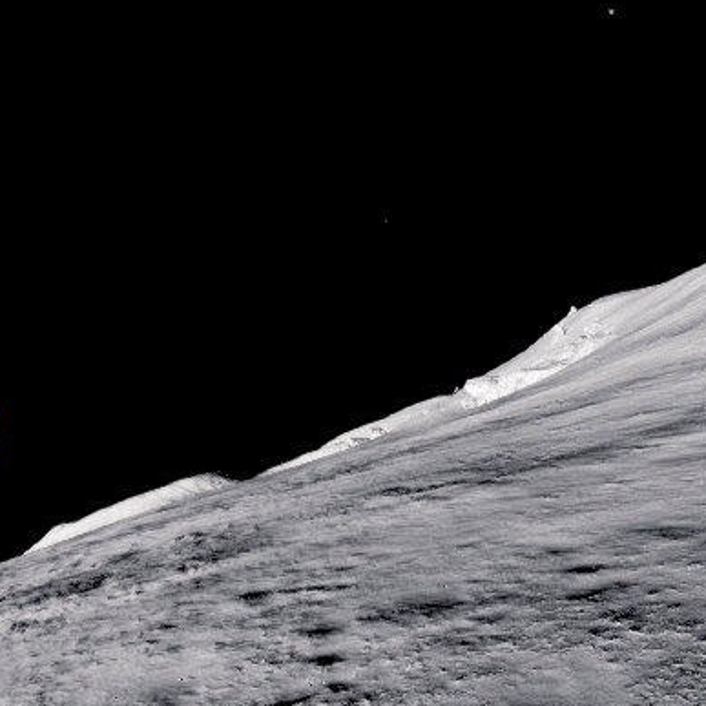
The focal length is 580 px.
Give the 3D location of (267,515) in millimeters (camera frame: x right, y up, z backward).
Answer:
(-3849, -7106, -26271)

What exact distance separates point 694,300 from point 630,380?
151ft

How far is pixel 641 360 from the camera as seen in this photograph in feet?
152

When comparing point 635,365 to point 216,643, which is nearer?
point 216,643

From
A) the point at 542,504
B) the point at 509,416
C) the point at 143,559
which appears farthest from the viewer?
the point at 509,416

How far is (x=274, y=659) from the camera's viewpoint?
9.01m

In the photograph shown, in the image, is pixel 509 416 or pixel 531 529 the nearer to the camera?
pixel 531 529

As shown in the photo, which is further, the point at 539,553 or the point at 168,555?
the point at 168,555

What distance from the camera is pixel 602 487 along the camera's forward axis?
1430 cm

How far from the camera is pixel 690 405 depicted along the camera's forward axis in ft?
76.5

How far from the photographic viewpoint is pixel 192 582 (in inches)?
637

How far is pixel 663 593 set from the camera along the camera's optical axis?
7.83 metres

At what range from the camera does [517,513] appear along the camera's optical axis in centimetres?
1397

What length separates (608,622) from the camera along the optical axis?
7401 mm

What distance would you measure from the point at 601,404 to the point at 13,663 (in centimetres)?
2763

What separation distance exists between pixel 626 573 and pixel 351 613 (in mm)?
4329

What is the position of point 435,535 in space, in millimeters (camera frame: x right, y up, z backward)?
(1866, -4186, -13951)

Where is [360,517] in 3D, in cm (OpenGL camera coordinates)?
(19, -517, -1901)

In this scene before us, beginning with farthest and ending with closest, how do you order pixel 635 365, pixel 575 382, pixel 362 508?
1. pixel 575 382
2. pixel 635 365
3. pixel 362 508

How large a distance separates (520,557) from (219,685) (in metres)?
5.43

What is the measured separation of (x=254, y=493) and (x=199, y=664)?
3269cm

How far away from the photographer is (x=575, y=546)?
10593 mm

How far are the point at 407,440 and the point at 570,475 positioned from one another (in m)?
30.9
